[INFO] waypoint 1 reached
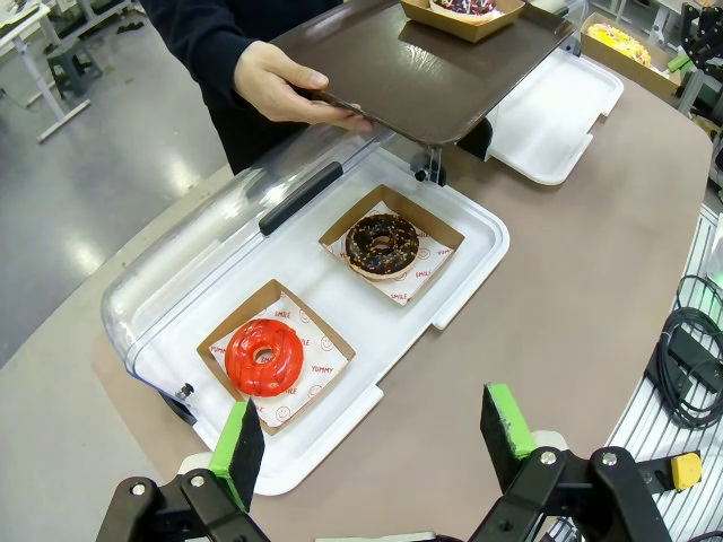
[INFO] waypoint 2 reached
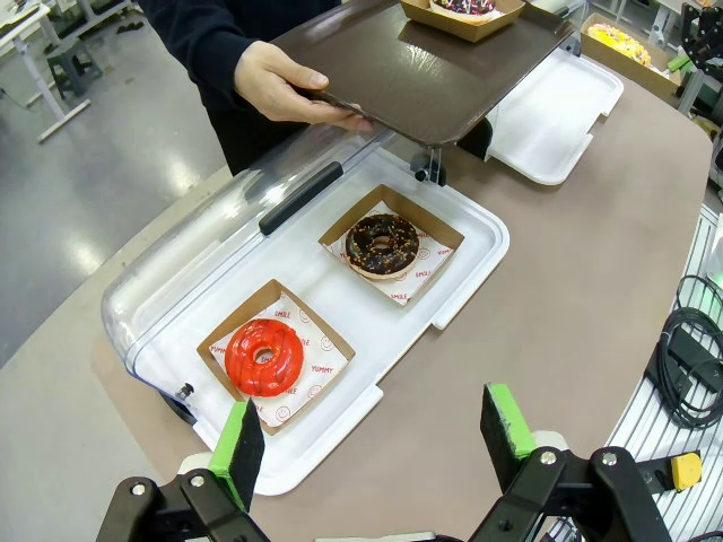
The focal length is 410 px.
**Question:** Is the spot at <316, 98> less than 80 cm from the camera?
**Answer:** yes

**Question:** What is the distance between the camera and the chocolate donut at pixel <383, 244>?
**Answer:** 51.3 cm

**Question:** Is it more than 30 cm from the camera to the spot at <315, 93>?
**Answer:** yes

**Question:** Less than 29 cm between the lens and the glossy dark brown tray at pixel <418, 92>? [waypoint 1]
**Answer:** no

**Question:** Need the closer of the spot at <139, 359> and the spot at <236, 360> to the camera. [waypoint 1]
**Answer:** the spot at <139, 359>

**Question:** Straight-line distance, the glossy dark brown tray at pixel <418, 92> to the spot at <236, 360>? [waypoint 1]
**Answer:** 34.7 cm

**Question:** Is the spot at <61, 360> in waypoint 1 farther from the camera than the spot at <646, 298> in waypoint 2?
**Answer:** yes

